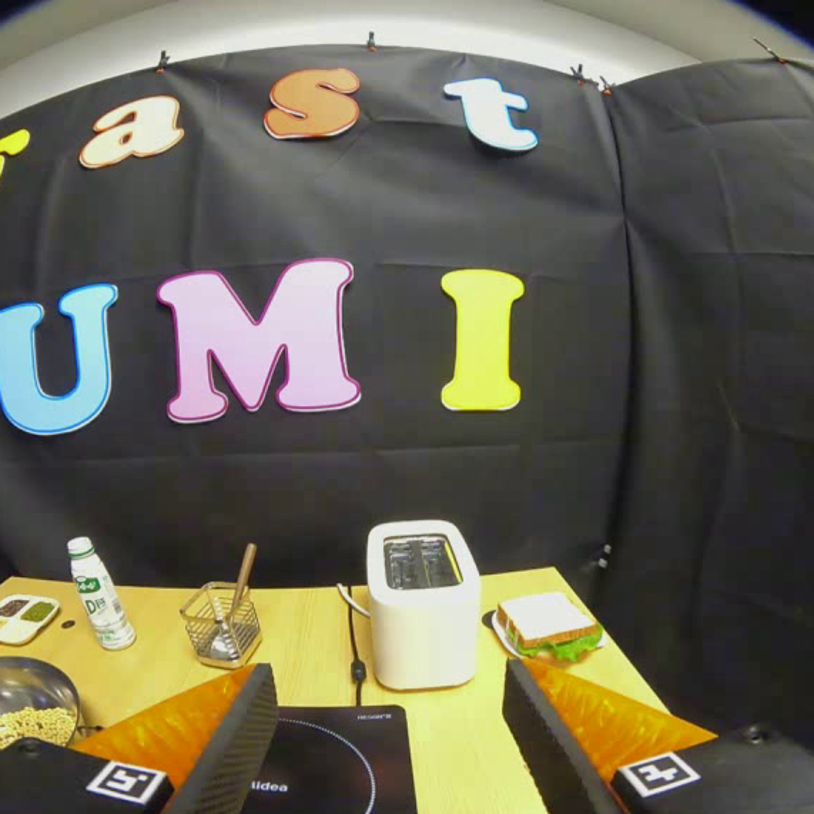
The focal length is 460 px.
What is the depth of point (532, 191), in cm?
78.2
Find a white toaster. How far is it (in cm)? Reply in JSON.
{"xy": [418, 558], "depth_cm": 56.4}
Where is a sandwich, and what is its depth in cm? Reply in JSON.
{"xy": [550, 629], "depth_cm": 52.3}
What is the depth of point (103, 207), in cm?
64.2
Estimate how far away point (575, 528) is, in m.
0.986
